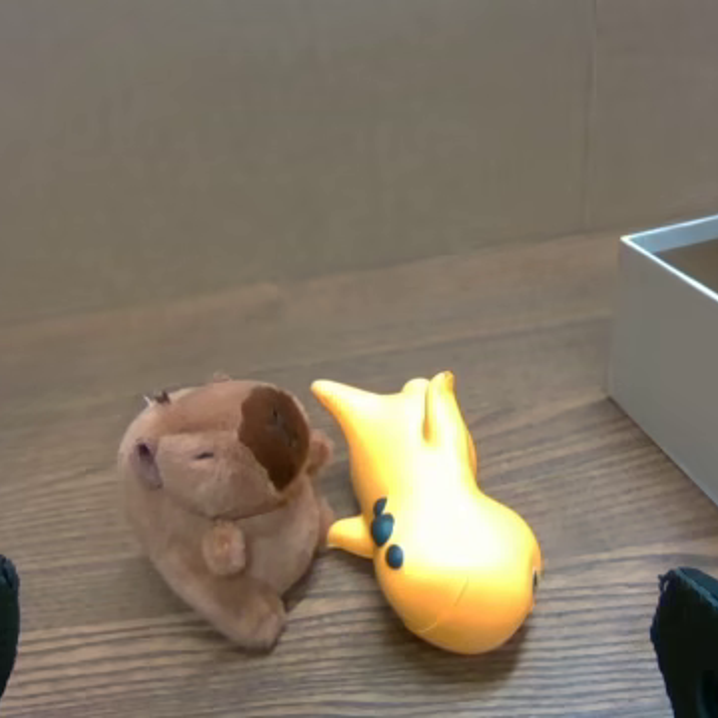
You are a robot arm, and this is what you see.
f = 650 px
Turn this picture through a half turn: is the brown plush animal then on the right or left of it?
right
Which half of the photo would you search to find the brown plush animal, right or left?
left
